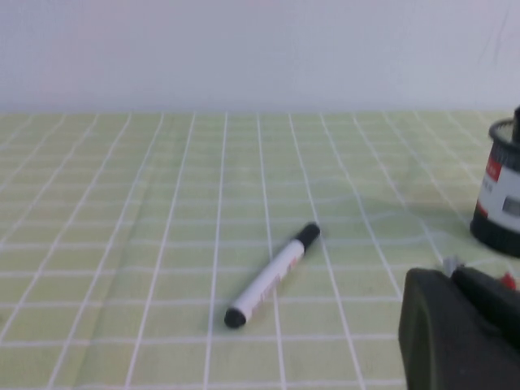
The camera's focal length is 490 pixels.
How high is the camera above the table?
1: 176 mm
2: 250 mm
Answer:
2: 250 mm
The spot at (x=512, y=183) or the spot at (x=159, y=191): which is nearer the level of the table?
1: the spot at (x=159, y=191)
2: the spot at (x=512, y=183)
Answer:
1: the spot at (x=159, y=191)
